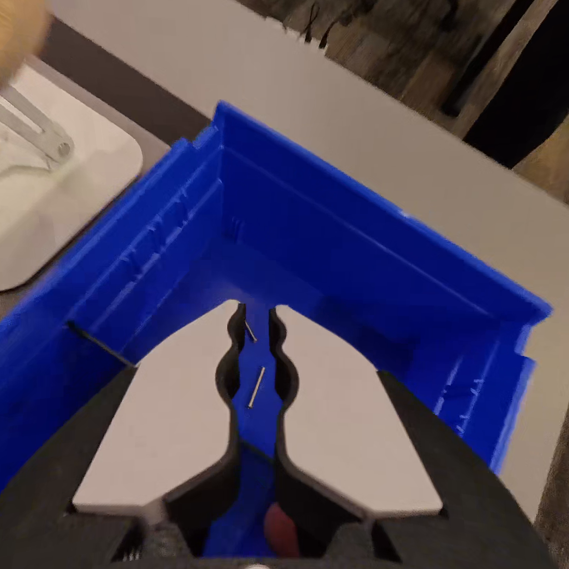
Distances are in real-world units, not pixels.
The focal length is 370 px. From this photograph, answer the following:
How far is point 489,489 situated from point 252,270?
0.24 meters

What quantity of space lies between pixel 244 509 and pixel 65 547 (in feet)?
0.65

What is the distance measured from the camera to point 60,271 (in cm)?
15.8

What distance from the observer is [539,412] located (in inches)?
11.62

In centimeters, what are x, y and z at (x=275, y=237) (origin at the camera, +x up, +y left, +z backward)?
(3.2, 0.8, -27.4)

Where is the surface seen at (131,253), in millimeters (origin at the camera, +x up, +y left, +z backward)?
(15, 83, -197)

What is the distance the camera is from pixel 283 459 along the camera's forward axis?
69 millimetres

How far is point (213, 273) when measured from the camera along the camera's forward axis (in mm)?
283

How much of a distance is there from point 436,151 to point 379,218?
0.22m

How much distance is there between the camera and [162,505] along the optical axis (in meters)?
0.06

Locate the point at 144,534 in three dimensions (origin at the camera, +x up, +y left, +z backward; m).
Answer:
(-0.042, 0.024, -0.056)

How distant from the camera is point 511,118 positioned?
1060 mm

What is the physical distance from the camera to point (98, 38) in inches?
13.99

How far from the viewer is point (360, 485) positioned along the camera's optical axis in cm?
6.5

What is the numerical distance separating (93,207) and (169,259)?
91 mm

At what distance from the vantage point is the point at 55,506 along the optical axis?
0.06 meters
